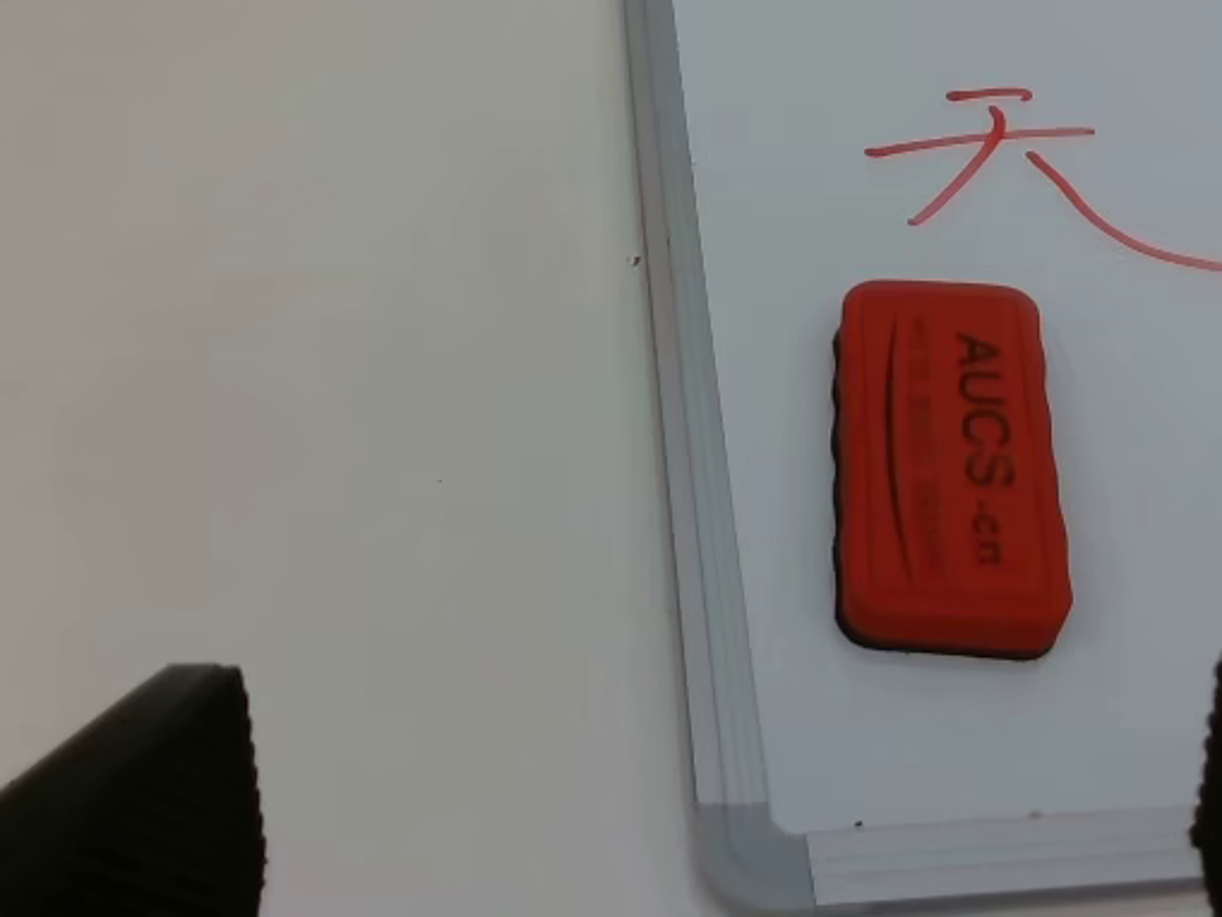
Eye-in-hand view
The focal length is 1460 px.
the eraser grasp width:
0.059 m
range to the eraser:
0.396 m
